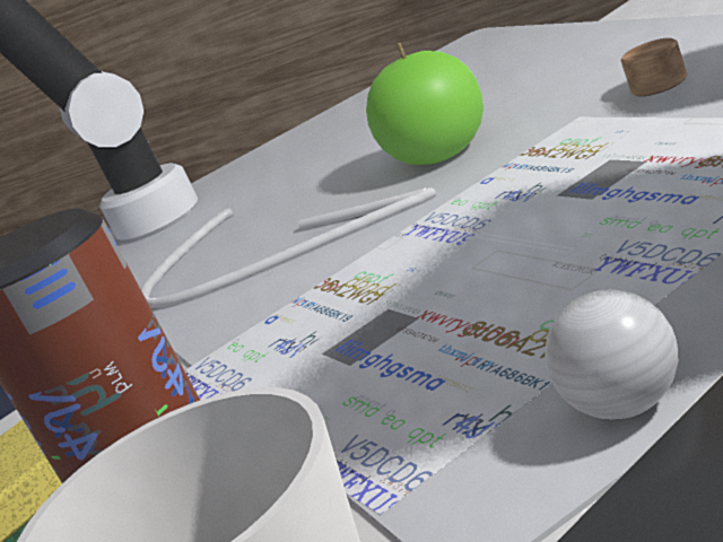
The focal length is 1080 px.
farther from camera: the ball seen at (611, 353) or the cylinder seen at (654, 67)?
Answer: the cylinder
farther from camera: point (1, 391) or point (424, 178)?
Answer: point (1, 391)
farther from camera: point (127, 394) or point (721, 90)?
Answer: point (721, 90)
farther from camera: point (93, 111) or point (401, 315)?
Answer: point (93, 111)
Point (311, 315) — depth?
Answer: 0.547 m
